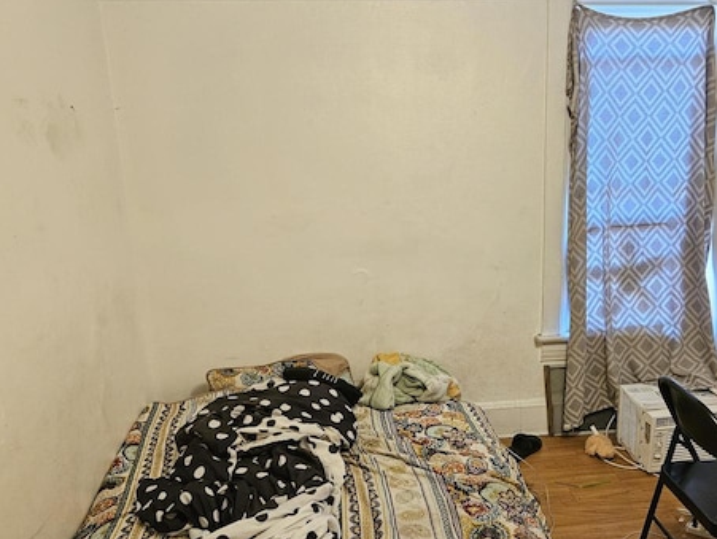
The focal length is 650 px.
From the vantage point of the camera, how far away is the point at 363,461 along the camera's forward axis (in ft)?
7.86

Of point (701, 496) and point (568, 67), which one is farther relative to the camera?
point (568, 67)

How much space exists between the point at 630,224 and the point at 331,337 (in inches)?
61.6

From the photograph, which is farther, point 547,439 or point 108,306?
point 547,439

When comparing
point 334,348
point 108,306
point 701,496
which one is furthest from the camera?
point 334,348

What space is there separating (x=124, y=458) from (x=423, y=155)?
71.5 inches

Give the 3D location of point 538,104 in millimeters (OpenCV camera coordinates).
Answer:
(845, -774, 3014)

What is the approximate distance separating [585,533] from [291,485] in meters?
1.21

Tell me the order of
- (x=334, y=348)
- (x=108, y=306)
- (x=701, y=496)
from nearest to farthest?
(x=701, y=496), (x=108, y=306), (x=334, y=348)

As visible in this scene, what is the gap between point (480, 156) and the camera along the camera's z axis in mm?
3057

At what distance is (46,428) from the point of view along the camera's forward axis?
2056mm

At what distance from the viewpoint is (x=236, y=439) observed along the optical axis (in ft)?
7.62

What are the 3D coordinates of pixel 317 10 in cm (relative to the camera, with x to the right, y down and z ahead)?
(-17, -113, 293)

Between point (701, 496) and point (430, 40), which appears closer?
point (701, 496)

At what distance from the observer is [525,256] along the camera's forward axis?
10.3 feet

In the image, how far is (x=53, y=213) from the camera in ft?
7.40

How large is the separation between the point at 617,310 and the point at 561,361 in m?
0.38

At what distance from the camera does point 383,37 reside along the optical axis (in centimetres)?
295

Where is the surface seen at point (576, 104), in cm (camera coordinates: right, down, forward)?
(101, -76, 295)

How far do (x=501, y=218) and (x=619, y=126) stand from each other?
697 millimetres

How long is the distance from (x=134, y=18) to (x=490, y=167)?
1.69 metres

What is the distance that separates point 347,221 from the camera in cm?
312

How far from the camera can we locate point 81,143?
2577 mm
